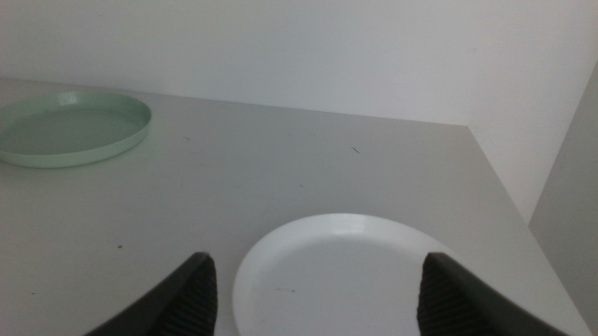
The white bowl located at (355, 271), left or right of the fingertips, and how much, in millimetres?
right: 40 millimetres
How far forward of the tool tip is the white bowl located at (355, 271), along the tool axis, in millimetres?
203 millimetres
